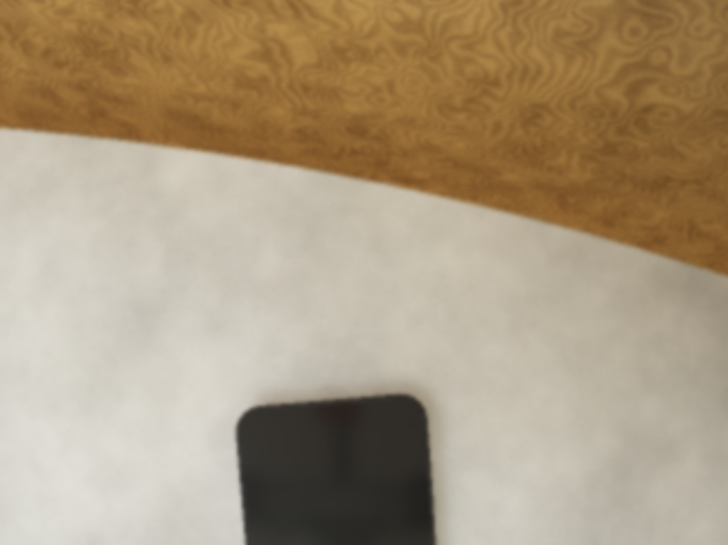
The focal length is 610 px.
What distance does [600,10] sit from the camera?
187 mm

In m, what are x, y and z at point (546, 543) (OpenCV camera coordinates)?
(0.078, 0.108, 0.226)

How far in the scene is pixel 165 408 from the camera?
231 millimetres

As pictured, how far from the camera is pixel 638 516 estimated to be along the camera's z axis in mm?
230

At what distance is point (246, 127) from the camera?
348mm

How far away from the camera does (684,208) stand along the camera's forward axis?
1.040 ft

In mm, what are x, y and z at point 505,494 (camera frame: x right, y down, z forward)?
(59, 87, 230)

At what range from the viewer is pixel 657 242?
37.8 centimetres

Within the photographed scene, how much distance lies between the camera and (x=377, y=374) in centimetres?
23.8

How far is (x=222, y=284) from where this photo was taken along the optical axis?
0.795ft

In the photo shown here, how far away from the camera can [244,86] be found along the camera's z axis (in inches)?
11.72
